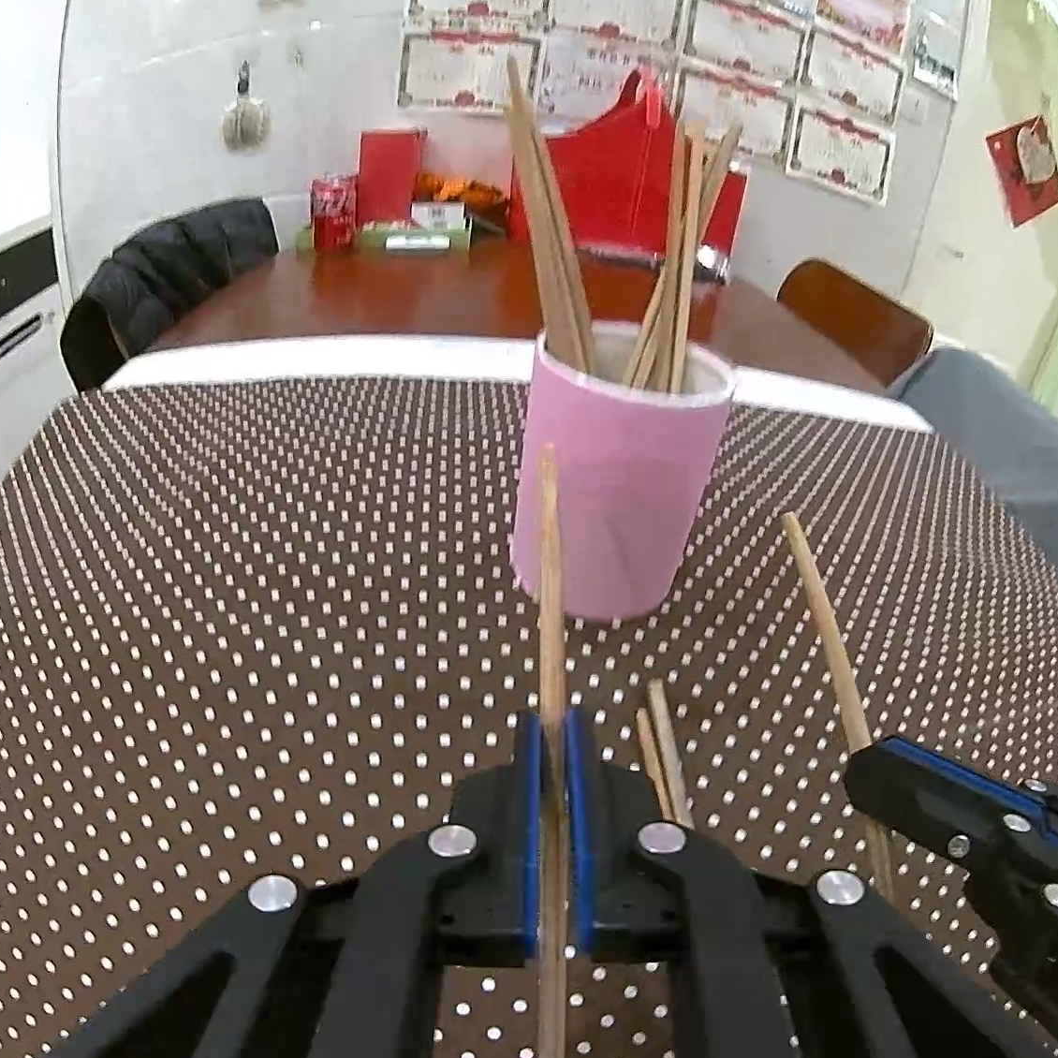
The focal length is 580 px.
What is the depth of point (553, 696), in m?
0.131
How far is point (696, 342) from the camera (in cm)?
55.7
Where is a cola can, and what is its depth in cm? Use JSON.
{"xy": [334, 194], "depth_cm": 67.1}
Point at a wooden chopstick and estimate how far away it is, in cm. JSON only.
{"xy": [808, 569], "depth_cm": 15.8}
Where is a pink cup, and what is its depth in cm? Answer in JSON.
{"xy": [636, 455], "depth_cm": 19.8}
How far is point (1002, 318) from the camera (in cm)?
126.8
